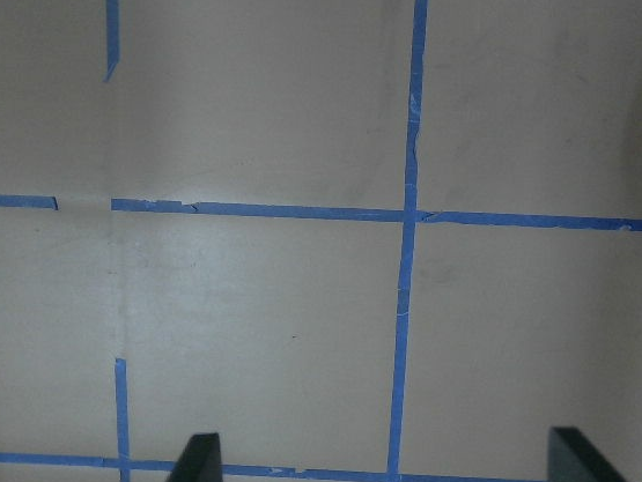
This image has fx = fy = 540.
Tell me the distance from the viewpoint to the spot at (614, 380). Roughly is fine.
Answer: Roughly 46 cm.
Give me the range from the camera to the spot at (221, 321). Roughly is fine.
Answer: Roughly 47 cm.
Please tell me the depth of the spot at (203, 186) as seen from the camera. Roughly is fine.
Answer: Roughly 45 cm.
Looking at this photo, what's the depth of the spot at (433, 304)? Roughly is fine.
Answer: Roughly 46 cm.
